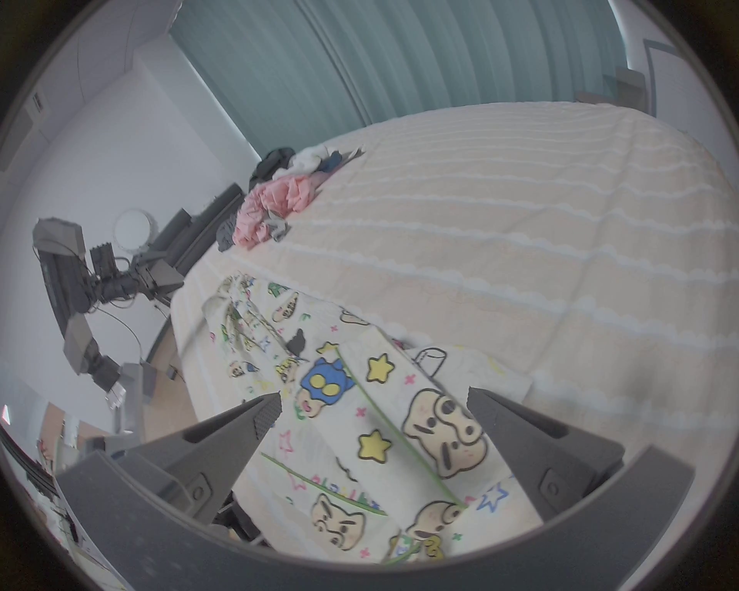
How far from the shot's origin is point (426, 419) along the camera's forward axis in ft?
0.346

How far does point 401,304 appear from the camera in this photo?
217 millimetres

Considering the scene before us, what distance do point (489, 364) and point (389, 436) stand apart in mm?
80

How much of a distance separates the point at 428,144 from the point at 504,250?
17.99 inches

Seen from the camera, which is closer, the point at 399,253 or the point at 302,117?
the point at 399,253

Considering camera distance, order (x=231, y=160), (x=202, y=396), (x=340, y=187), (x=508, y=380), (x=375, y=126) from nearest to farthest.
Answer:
(x=508, y=380) → (x=202, y=396) → (x=340, y=187) → (x=375, y=126) → (x=231, y=160)

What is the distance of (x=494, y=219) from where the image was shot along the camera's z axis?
0.745 ft

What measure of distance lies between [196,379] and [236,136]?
273.0 centimetres

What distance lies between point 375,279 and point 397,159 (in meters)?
0.420

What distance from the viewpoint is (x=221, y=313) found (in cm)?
31.0

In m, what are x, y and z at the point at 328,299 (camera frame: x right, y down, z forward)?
(-0.056, 0.005, 0.269)

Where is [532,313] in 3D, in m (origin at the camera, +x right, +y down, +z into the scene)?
(0.150, 0.016, 0.151)

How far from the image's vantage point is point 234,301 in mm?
330

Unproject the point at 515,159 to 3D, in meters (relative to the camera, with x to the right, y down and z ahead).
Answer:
(0.282, -0.262, 0.282)

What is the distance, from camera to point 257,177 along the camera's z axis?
53.8 cm

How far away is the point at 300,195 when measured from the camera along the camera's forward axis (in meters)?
0.507

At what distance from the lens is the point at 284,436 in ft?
0.499

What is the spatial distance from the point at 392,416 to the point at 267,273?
376 millimetres

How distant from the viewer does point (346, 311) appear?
0.233 meters

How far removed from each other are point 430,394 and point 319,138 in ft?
6.937

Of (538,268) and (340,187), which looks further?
(340,187)

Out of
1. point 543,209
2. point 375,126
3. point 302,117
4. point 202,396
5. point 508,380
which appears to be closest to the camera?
point 508,380

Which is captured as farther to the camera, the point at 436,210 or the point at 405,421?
the point at 436,210
